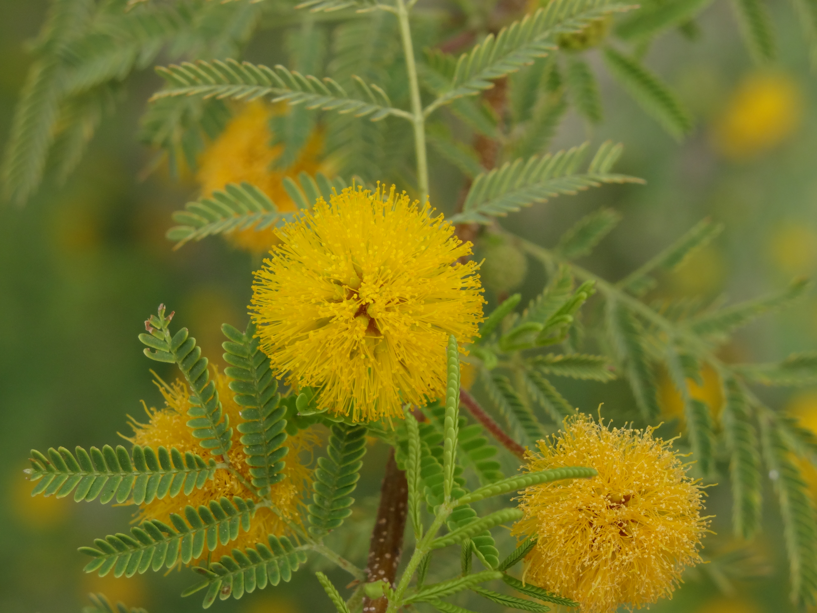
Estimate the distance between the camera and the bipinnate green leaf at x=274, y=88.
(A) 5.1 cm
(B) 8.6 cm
(A)
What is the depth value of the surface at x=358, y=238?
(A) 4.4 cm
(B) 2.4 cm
(A)
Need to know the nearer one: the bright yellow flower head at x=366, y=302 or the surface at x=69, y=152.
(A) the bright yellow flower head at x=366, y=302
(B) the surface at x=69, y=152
(A)
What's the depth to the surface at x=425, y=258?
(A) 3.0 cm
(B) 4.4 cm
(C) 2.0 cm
(B)
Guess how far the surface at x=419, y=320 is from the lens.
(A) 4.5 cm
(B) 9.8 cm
(A)
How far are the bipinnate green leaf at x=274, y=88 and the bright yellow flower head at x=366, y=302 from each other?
1.6 cm.
